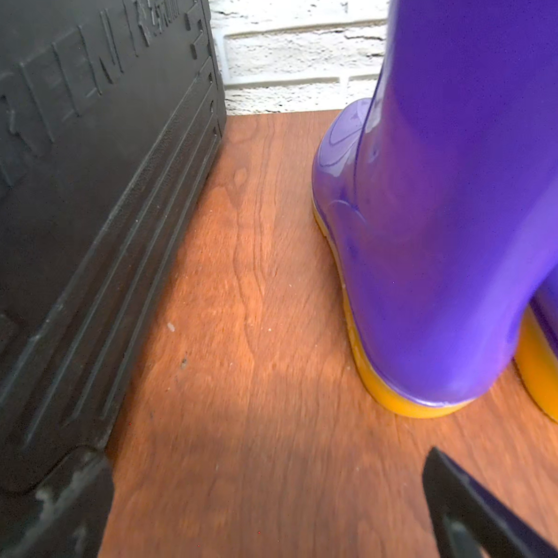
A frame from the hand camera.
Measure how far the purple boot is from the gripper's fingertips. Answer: 98 mm
